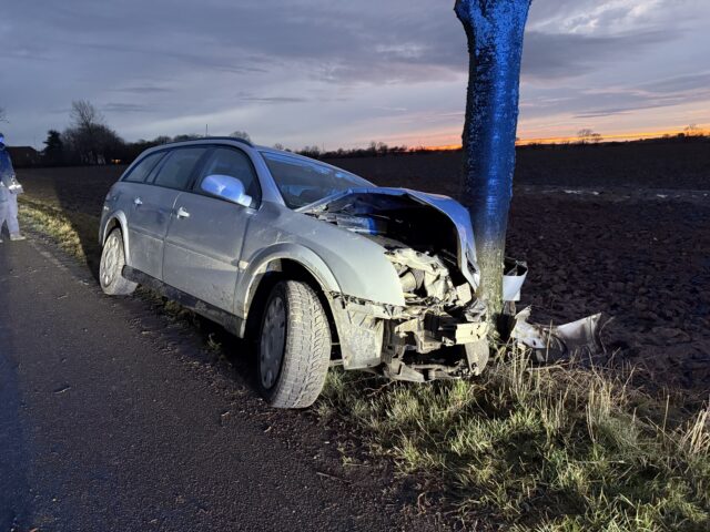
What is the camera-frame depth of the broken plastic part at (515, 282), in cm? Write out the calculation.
Edge pixels: (517, 259), (511, 301)
True span across the view ≈ 38.0 cm
Span in the image = sqrt((517 - 511)^2 + (301 - 259)^2) = 42 px
Focal length ≈ 530 px
Depth = focal length * true span / span in the image = 530 * 38.0 / 42 = 479.5 cm
